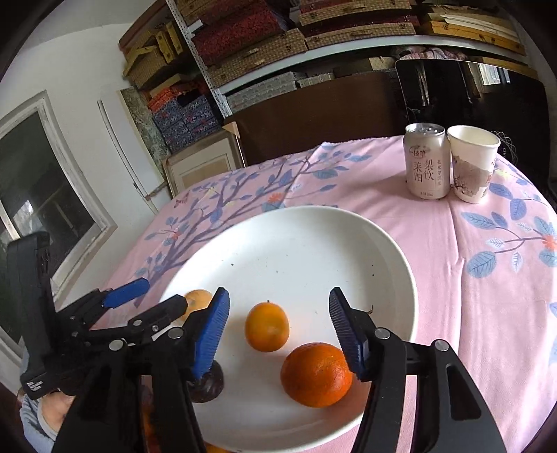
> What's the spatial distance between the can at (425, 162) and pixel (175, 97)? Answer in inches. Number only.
60.1
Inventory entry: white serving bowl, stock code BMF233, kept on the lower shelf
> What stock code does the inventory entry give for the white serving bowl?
BMF233
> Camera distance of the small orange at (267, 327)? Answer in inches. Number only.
5.8
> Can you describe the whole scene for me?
A black gripper with blue-padded fingers reaches over a large white bowl holding several round fruits, mostly orange in colour, and one dark one. The bowl sits on a pink cloth printed with branches and leaves, with a can and a cup standing behind it. In the background are shelves stacked with boxes or cases.
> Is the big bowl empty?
No, there are fruits in it.
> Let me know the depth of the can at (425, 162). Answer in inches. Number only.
7.8
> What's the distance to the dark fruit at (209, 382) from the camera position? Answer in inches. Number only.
5.2
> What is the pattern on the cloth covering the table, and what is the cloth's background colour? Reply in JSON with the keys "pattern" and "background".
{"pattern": "branches with leaves", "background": "pink"}
